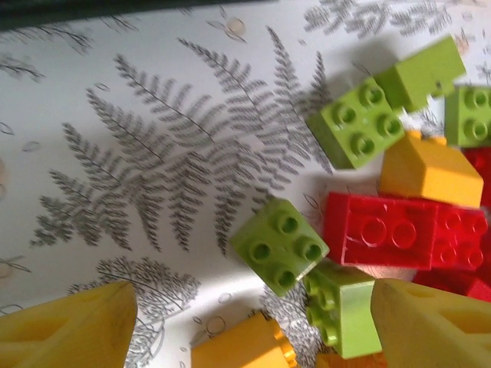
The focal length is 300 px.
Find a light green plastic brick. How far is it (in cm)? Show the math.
Pixel: (277, 241)
Edge pixels: (253, 217), (306, 273)
Size in pixels = √((306 − 253)² + (273 − 217)²) = 77 px
True size ≈ 3.4 cm
Depth = focal length × true size ÷ size in pixels = 300 × 3.4 ÷ 77 = 13.2 cm
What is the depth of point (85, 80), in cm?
12.9
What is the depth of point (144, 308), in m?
0.14
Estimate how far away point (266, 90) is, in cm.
14.6
